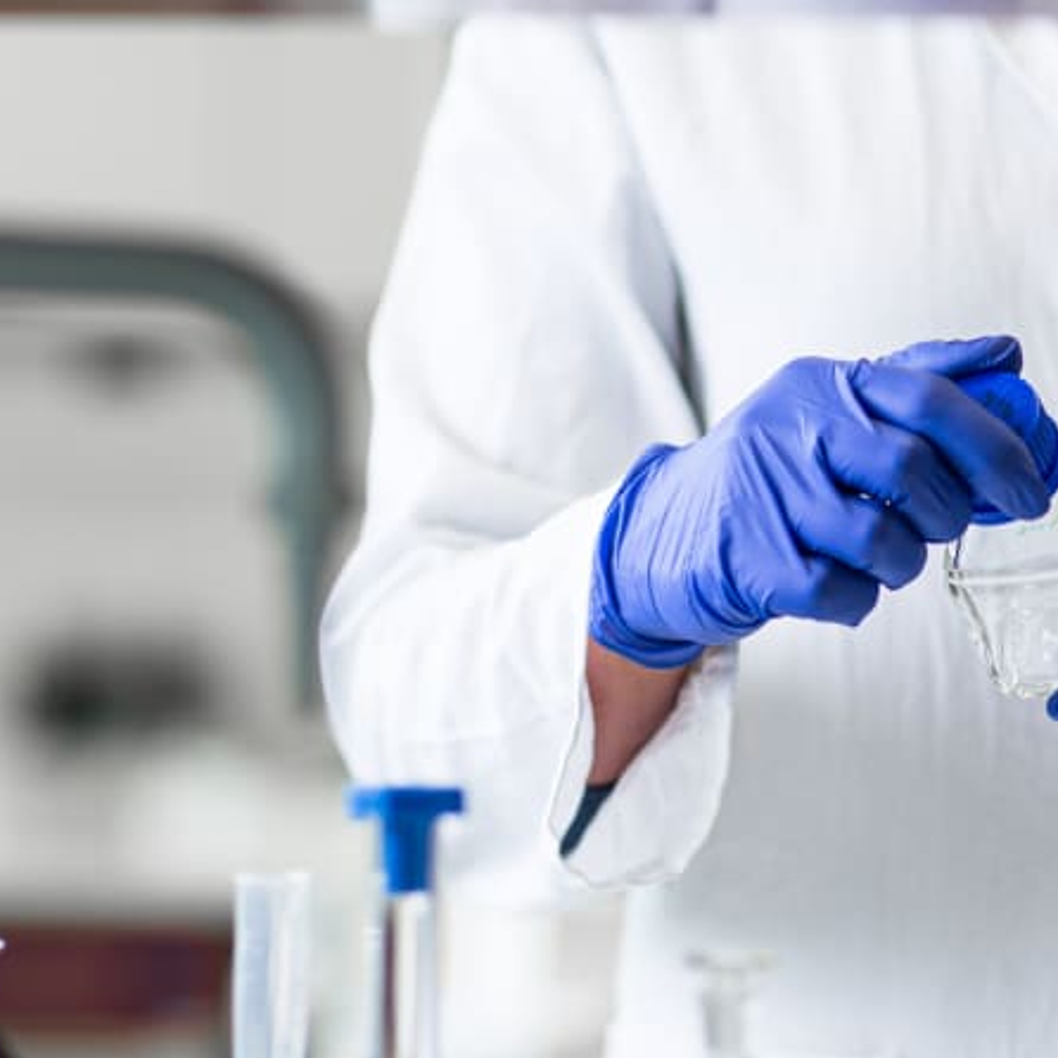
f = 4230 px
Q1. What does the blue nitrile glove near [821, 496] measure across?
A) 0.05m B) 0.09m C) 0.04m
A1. B) 0.09m

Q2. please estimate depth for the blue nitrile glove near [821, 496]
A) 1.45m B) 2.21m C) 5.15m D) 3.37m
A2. A) 1.45m

